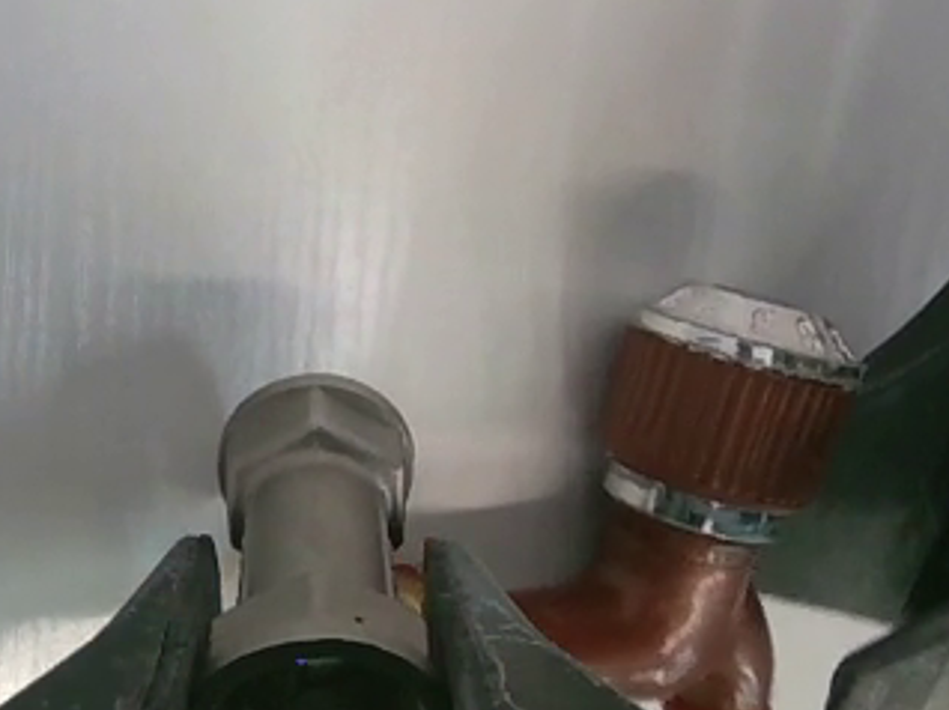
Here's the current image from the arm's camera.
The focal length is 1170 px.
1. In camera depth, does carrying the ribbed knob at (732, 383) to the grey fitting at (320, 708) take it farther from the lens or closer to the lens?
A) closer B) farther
A
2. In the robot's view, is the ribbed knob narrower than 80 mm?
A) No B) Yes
B
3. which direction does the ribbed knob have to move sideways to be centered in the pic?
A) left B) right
A
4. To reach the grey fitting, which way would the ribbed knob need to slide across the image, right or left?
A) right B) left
B
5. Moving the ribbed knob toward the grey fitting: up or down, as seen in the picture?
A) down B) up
A
